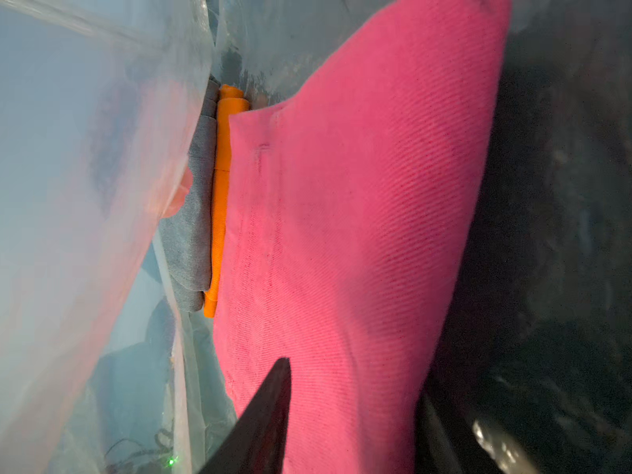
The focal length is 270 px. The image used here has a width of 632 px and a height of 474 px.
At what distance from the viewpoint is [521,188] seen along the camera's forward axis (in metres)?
0.076

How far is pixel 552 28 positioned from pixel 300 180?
110 mm

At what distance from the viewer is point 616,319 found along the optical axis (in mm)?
60

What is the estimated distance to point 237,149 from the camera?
0.739ft

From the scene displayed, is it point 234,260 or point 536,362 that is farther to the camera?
point 234,260

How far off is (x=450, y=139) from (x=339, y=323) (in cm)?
7.1

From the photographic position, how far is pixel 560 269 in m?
0.069

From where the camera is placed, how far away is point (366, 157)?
0.295 feet

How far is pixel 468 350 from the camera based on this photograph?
0.295 ft

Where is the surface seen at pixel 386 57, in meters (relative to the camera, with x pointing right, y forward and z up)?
(0.022, 0.080, 0.052)

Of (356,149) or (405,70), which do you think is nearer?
(405,70)

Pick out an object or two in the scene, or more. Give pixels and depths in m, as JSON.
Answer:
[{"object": "pink trousers", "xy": [349, 205], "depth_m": 0.100}]

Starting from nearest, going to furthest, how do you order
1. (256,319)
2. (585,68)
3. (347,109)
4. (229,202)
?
(585,68) < (347,109) < (256,319) < (229,202)

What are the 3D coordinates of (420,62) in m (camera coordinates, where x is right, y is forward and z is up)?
(0.028, 0.069, 0.044)

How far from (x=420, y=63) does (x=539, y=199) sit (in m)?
0.050

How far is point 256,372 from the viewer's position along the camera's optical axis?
0.175 metres

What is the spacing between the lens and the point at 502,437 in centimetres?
8.1
